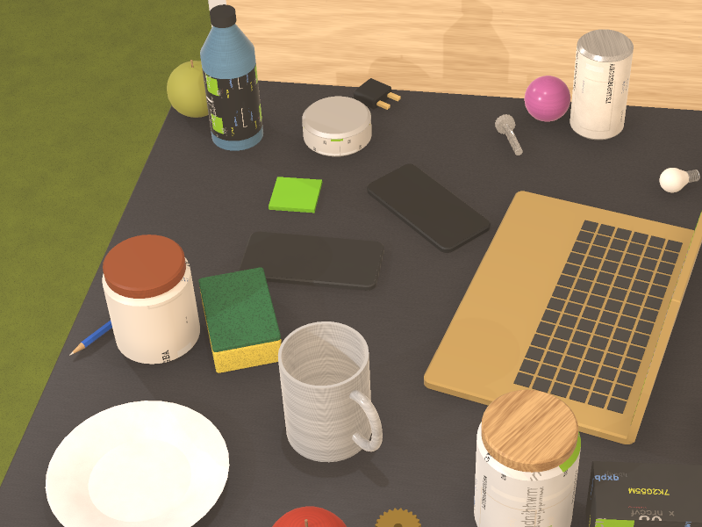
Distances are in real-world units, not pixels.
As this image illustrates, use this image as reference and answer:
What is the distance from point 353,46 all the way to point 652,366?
0.942 metres

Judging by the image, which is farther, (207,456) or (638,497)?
(207,456)

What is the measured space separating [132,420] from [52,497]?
4.53 inches

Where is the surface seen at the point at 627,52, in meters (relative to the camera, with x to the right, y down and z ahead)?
(0.324, -0.247, 1.545)

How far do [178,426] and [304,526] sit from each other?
0.221 metres

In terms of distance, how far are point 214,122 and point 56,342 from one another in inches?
47.75

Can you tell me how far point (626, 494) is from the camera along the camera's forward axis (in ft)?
3.746

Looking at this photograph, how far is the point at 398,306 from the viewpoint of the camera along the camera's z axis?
1424mm

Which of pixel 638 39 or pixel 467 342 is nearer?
pixel 467 342

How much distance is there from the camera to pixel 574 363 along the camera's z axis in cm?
133.7

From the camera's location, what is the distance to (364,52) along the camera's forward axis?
78.45 inches

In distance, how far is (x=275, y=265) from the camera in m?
1.467

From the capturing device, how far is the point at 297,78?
2048 mm

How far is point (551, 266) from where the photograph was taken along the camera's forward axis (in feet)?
4.733

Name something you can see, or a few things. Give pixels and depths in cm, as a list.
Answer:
- jar [151,299]: 131.2 cm
- bulb [677,178]: 152.3 cm

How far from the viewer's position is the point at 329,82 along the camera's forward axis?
6.698 ft

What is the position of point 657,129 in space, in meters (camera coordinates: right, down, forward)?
(0.379, -0.165, 1.631)

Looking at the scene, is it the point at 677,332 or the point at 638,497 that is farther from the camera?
the point at 677,332
